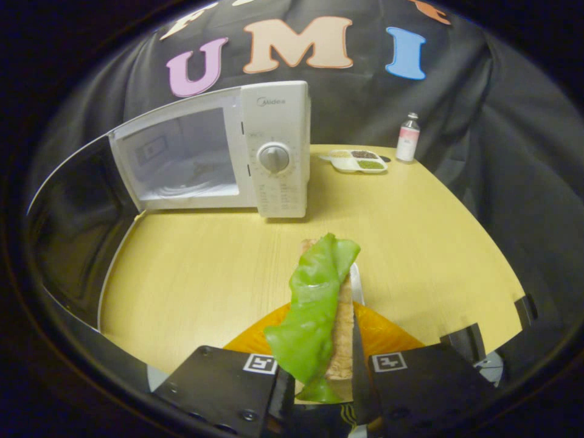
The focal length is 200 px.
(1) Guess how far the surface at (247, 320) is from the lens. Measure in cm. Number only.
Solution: 21.6
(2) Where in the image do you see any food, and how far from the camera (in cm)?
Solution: (320, 304), 9.6 cm
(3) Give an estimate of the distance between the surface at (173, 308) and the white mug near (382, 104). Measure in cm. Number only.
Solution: no white mug in view
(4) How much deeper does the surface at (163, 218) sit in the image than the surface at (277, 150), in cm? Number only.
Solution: 14.4
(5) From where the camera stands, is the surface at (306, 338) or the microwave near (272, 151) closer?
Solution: surface at (306, 338)
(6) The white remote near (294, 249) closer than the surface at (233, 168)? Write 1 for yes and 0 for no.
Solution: white remote not found
